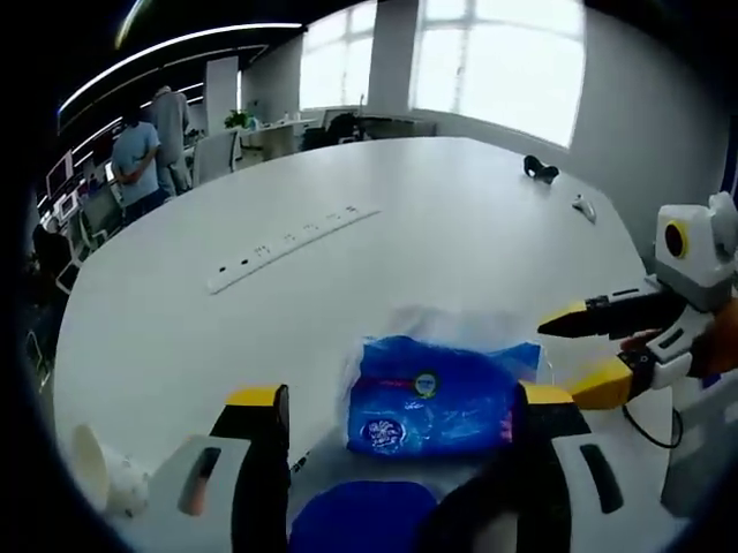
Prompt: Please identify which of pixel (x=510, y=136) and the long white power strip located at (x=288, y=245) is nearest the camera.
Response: the long white power strip located at (x=288, y=245)

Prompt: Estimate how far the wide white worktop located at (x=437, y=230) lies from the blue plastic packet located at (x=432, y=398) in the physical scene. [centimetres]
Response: 28.1 cm

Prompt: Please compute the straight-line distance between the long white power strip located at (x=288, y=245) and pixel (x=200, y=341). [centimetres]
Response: 17.7 cm

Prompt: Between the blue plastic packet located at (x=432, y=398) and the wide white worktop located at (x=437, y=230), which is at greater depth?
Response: the wide white worktop

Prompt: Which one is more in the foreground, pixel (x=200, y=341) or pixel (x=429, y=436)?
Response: pixel (x=429, y=436)

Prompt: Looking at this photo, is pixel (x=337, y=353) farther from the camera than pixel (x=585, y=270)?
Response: no

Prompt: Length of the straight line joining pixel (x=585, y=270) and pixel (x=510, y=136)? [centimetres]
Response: 212.4 cm

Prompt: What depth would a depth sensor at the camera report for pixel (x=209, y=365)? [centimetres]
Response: 16.8 cm

